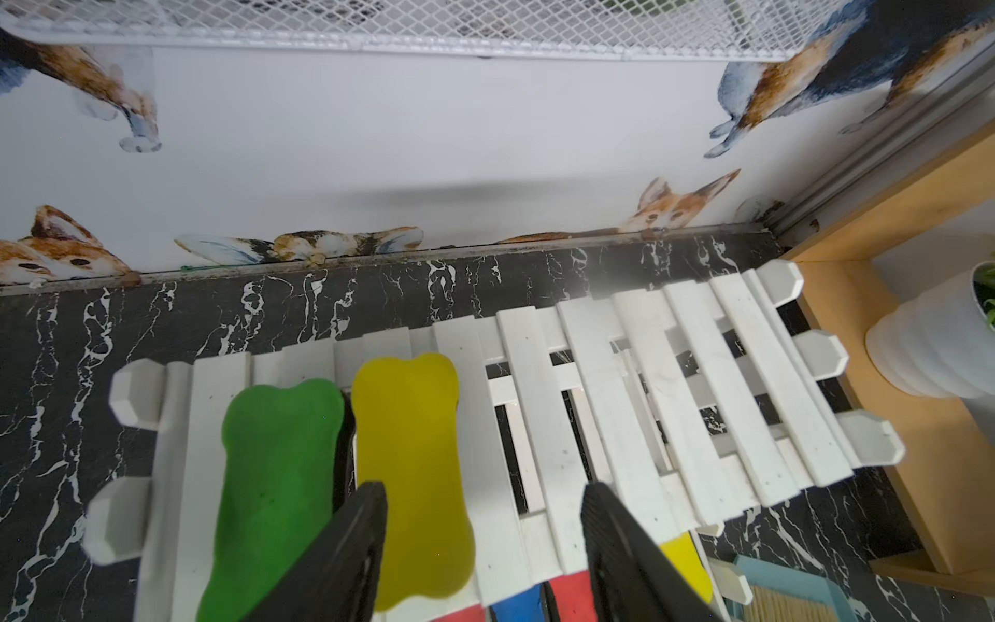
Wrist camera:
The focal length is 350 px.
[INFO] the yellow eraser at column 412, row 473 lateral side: left
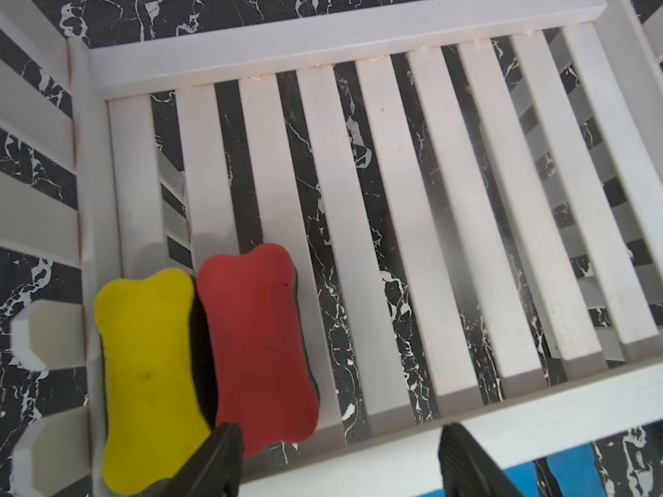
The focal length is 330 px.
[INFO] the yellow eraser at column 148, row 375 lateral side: left
